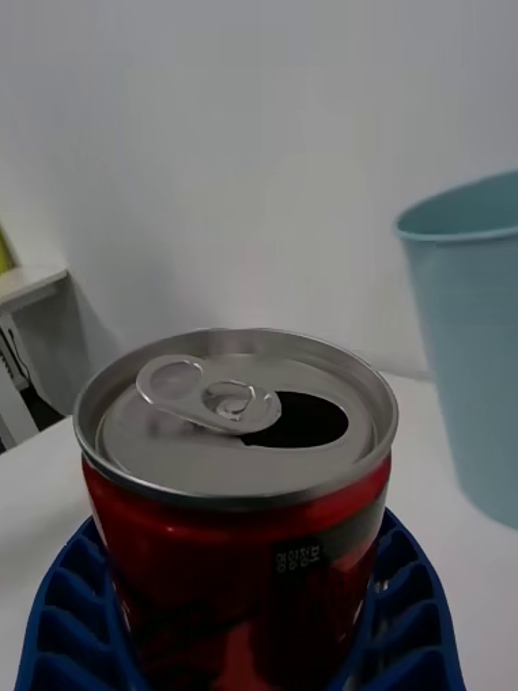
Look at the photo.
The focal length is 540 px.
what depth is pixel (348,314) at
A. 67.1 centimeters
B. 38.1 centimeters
A.

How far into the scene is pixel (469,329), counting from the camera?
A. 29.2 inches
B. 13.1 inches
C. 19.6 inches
B.

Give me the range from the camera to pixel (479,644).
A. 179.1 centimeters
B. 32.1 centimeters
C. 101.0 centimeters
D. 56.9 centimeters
B.

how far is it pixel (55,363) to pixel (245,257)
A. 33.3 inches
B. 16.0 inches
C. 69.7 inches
C.

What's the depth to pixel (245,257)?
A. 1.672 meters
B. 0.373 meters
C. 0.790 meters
C.

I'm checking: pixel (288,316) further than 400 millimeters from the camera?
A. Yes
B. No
A.

